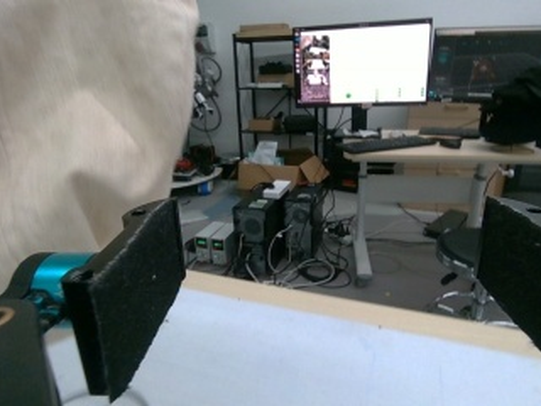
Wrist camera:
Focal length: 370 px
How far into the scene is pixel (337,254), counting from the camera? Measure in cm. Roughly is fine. 201 cm
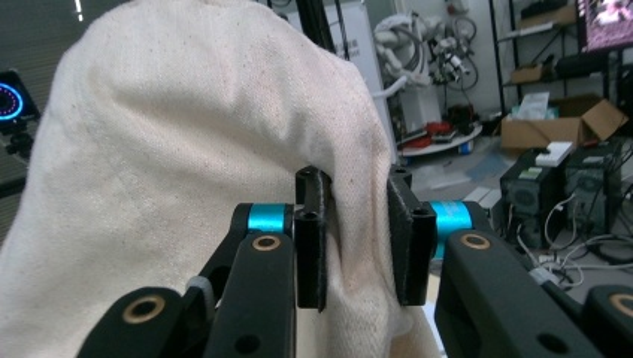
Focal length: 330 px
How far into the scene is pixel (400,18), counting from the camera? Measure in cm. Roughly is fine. 270 cm
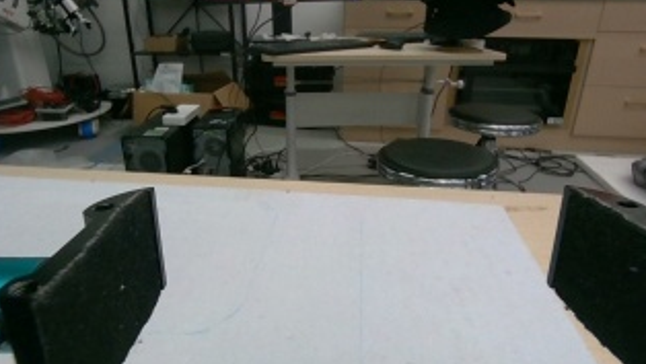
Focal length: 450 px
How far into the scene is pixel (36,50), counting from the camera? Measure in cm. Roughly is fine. 272 cm
